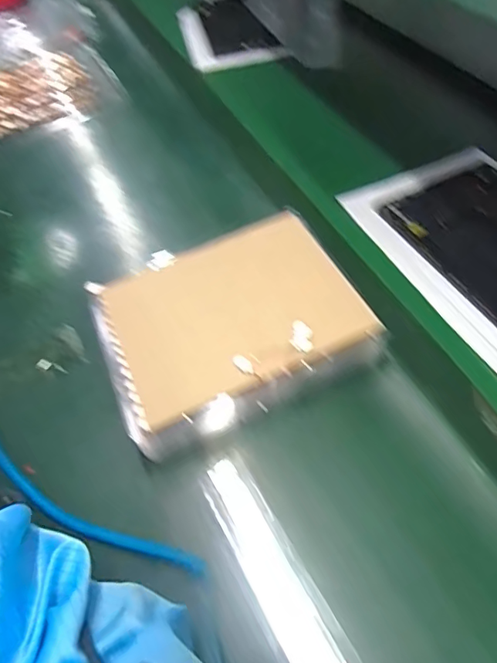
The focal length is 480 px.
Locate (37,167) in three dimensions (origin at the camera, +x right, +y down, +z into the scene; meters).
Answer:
(-0.298, -0.231, 0.668)

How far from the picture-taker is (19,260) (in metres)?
0.542

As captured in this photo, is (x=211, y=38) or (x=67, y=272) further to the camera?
(x=211, y=38)

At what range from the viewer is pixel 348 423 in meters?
0.392

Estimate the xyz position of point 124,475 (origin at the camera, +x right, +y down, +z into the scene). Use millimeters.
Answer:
(-101, 118, 394)

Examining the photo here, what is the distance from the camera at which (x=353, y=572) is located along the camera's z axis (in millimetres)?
351

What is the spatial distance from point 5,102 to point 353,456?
2.434 feet

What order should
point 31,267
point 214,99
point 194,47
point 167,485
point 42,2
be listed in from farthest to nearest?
1. point 42,2
2. point 194,47
3. point 214,99
4. point 31,267
5. point 167,485

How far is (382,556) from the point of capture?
13.86 inches

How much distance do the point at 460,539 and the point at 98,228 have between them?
0.465 metres

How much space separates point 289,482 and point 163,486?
101 millimetres

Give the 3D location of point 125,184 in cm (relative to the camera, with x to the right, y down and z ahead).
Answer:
(-16.9, -20.2, 65.1)

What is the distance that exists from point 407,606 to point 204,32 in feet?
3.051

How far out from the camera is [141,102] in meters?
0.702

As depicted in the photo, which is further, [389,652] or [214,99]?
[214,99]

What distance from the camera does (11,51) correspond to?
0.892 metres

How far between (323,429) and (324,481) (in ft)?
0.130

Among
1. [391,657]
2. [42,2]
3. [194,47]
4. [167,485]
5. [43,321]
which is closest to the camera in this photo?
[391,657]

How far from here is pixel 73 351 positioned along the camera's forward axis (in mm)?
456

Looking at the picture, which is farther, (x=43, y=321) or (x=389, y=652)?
(x=43, y=321)

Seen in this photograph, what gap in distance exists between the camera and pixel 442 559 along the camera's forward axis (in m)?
0.343

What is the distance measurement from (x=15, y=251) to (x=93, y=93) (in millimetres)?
336

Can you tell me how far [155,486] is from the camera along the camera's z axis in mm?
391
